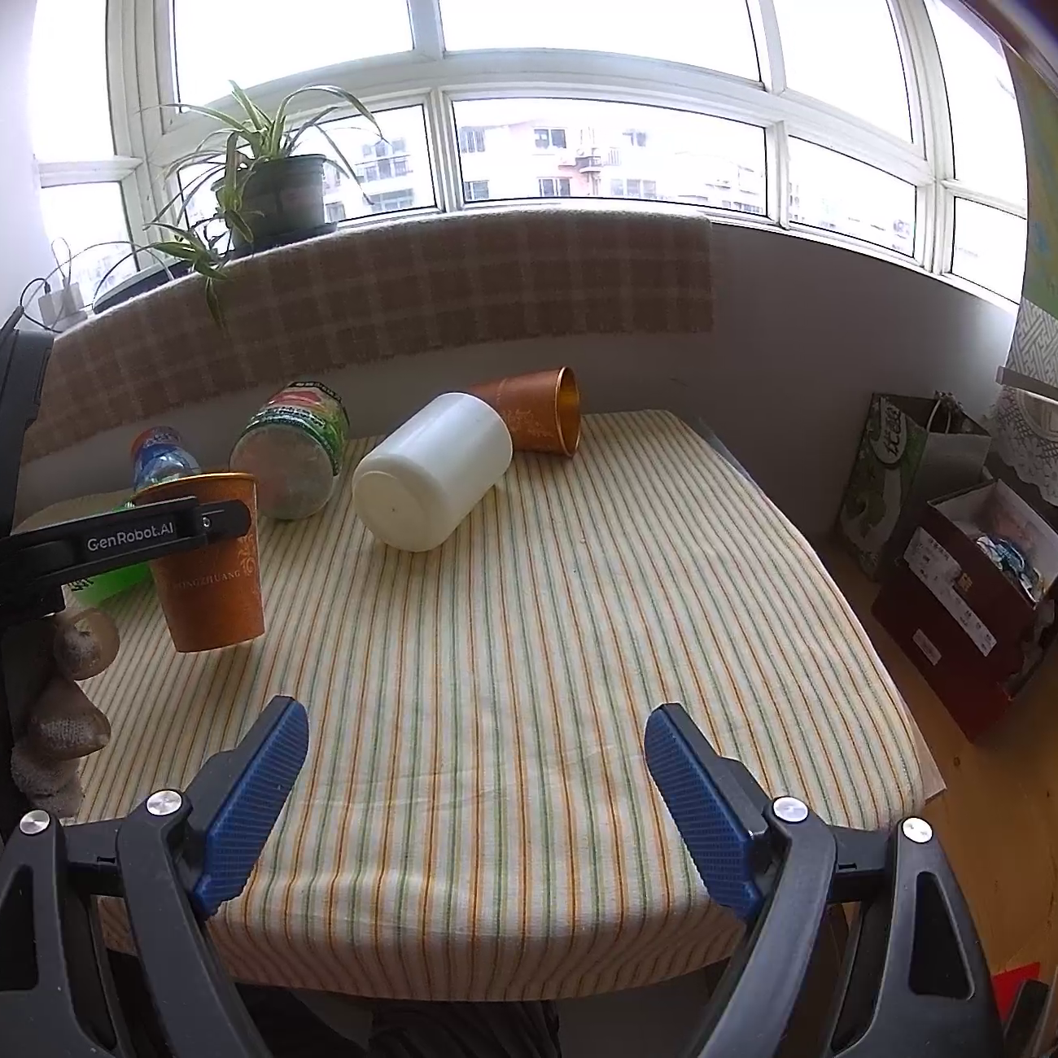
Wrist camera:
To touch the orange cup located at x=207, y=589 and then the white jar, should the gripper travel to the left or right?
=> right
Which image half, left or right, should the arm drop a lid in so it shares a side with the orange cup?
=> left
